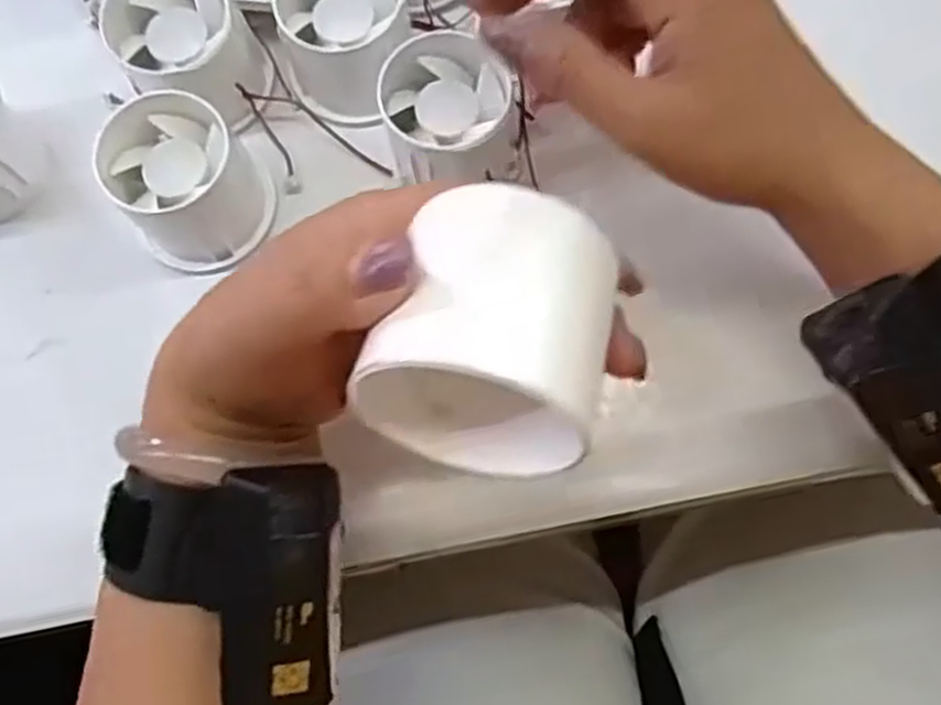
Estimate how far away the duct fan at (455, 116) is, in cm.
34.7
